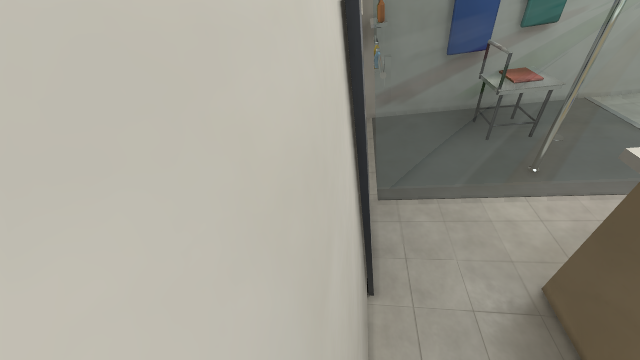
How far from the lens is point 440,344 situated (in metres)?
1.165

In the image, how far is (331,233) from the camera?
278 millimetres

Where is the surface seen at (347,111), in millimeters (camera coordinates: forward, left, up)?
(575, -67, 166)

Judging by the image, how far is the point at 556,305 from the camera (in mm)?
1171

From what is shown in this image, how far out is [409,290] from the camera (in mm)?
1380

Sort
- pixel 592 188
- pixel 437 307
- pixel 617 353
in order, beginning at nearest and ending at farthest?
pixel 617 353, pixel 437 307, pixel 592 188

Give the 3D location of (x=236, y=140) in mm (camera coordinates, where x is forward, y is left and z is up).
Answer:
(87, 30, 14)

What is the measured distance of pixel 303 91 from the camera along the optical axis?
0.595 ft

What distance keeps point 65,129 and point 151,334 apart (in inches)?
1.71

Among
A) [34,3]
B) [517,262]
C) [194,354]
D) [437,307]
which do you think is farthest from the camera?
[517,262]

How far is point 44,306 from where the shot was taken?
0.113 ft

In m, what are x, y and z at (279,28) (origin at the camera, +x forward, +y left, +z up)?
(0.136, 0.023, 0.087)

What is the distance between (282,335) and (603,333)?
1493 millimetres

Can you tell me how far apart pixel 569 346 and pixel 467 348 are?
1.433ft

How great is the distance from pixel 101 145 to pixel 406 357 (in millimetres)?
1478

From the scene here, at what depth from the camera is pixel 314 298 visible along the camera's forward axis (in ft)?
0.616

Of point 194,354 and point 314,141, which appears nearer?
point 194,354

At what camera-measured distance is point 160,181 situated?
54mm

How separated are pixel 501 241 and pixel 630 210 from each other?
75.5 cm

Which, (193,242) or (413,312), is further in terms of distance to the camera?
(413,312)

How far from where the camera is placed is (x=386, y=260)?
1544mm

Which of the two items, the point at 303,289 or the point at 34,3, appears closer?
the point at 34,3

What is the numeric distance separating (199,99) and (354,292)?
1.890 ft
